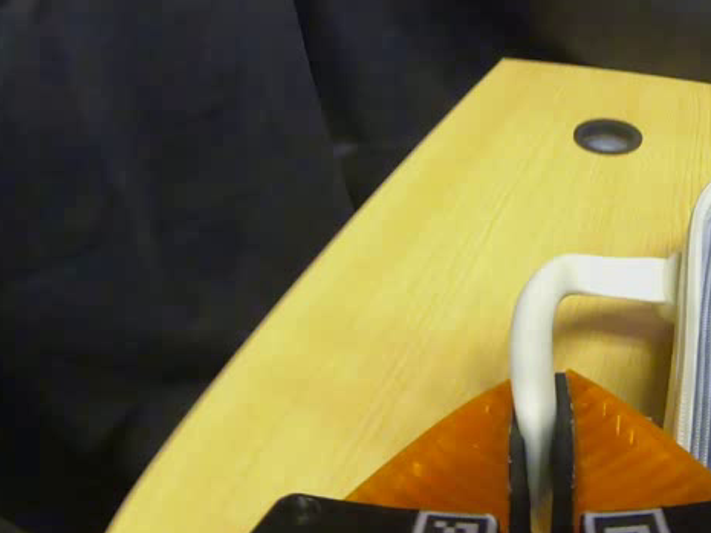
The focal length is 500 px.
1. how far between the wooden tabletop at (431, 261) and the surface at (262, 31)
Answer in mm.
330 mm.
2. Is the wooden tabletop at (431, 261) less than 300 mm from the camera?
Yes.
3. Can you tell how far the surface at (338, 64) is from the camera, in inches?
18.7 in.
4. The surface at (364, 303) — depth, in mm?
230 mm.
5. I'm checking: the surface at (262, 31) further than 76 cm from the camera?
No.
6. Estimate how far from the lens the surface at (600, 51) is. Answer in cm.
34.1 cm.
